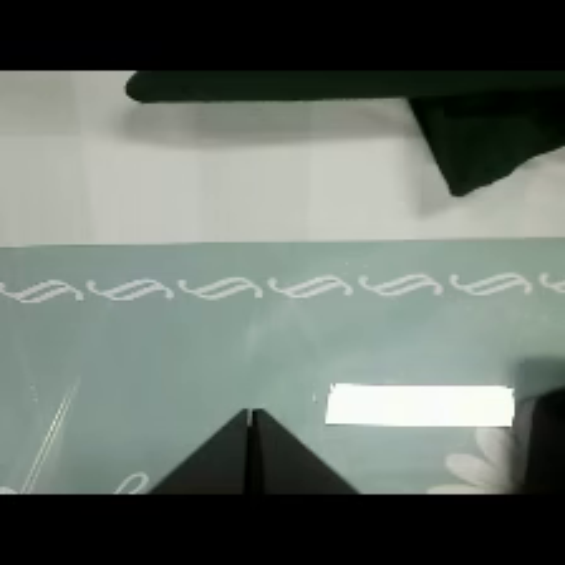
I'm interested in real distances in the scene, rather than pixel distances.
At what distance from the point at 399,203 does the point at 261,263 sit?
0.197 feet

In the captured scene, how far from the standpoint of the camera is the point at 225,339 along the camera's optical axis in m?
0.258

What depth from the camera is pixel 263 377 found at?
0.885 feet

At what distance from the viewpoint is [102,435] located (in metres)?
0.284

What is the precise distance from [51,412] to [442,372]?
18.6 centimetres

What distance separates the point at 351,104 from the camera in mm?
210

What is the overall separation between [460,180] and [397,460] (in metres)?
0.147

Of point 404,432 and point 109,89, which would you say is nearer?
point 109,89

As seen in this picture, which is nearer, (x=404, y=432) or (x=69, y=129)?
(x=69, y=129)

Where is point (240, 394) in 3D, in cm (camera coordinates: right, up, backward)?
(-0.2, -3.8, -27.5)

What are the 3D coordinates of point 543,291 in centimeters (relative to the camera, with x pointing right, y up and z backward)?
(12.9, 1.0, -25.1)

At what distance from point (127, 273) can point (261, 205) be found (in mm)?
62

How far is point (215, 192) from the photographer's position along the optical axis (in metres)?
0.224

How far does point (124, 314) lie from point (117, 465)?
3.53 inches

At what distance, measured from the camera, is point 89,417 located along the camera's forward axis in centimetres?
27.8

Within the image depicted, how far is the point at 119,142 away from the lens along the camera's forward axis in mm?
213

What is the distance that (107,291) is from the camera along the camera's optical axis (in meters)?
0.244

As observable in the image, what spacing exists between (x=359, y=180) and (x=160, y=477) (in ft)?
0.588

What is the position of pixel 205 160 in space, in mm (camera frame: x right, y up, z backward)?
(-15, 58, -217)

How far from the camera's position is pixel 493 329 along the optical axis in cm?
26.0
